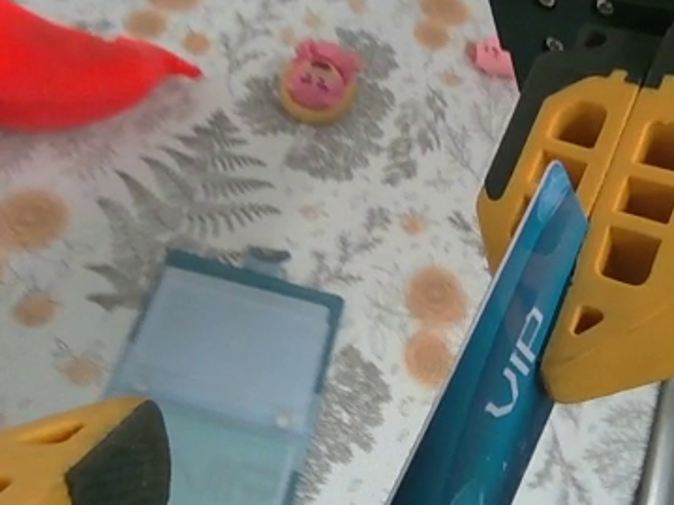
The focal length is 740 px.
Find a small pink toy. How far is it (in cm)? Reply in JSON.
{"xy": [316, 89], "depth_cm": 49.2}
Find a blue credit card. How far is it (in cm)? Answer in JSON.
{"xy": [451, 502], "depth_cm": 12.4}
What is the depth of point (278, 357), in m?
0.388
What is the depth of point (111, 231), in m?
0.420
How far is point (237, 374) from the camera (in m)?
0.375
